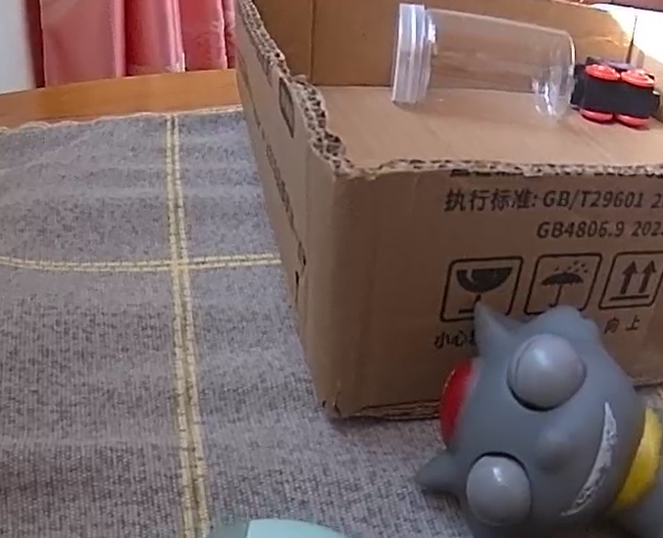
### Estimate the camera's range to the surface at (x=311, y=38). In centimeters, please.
38.6 cm

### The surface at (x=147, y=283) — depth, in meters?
0.252 m

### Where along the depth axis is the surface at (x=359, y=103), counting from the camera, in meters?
0.382 m

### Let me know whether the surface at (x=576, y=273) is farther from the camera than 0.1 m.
yes

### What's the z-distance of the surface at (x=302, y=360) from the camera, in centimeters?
22.4 cm

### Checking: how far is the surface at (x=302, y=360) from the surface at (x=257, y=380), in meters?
0.016 m

